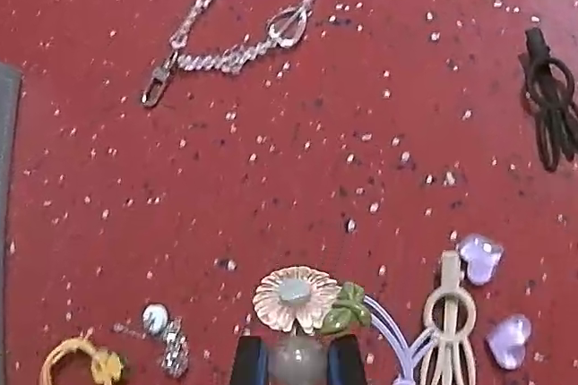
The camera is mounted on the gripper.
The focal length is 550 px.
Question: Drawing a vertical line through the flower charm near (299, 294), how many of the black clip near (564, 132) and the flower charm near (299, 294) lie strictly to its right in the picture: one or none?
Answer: one

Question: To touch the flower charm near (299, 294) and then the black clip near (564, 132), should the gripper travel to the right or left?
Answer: right

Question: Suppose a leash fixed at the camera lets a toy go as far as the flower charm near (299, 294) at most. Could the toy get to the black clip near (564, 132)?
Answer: no

